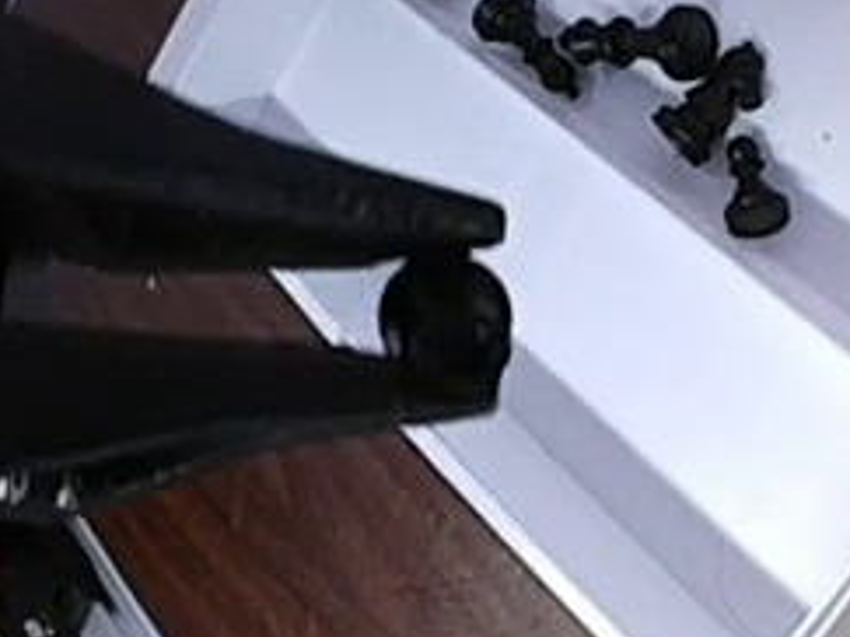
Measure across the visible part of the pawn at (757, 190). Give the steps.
Physical size ≈ 2.3 cm
Endpoints: (757, 145), (757, 239)
Size in the image = 239 - 145 = 94 px
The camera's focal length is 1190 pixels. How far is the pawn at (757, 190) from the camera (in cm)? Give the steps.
Distance = focal length · physical size / size in the image = 1190 · 2.3 / 94 = 29.1 cm
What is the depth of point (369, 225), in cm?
14.1
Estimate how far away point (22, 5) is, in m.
0.55
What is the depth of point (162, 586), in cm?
40.4
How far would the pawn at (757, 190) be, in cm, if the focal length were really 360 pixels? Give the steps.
Distance = focal length · physical size / size in the image = 360 · 2.3 / 94 = 8.8 cm
